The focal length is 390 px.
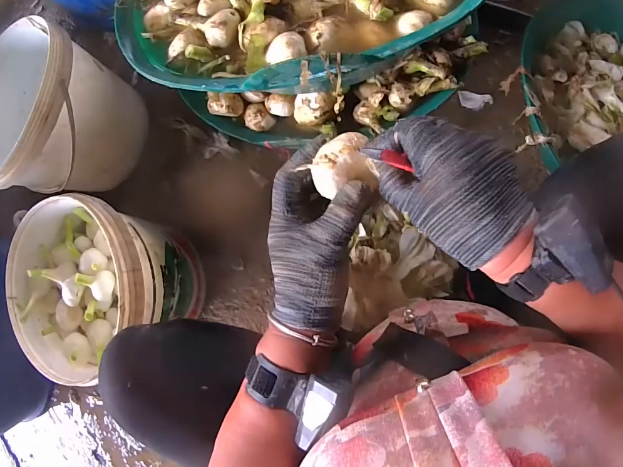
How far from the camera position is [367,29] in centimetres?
39.9

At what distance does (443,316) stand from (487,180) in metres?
0.18

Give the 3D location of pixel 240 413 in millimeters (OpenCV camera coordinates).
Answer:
(-64, 150, 296)

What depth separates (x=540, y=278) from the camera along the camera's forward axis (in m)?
0.24

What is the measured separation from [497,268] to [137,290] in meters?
0.45

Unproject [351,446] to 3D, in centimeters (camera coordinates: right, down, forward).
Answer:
(2.3, 13.9, 22.4)

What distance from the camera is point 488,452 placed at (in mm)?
169

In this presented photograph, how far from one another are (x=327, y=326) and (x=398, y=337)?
0.273ft

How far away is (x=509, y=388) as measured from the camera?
0.20 meters

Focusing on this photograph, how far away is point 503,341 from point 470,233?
4.81 inches

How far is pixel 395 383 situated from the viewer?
0.984 feet

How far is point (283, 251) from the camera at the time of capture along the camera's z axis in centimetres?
29.8

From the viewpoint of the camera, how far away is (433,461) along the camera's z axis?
183mm

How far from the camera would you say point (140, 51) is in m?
0.43

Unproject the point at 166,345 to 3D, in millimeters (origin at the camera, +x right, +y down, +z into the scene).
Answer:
(-153, 113, 369)

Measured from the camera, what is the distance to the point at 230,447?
28.5cm
